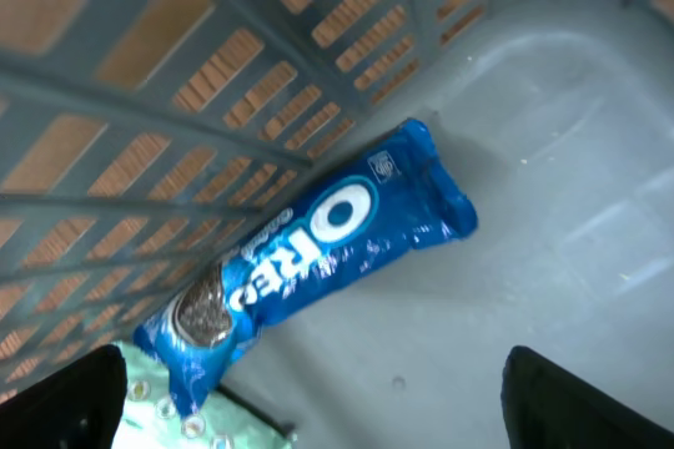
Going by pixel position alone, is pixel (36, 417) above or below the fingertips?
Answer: Below.
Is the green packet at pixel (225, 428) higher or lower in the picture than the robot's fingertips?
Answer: Lower.
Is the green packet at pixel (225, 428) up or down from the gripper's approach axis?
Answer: Down.
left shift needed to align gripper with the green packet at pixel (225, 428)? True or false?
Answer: True.
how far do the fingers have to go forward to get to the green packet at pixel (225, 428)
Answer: About 85 mm.
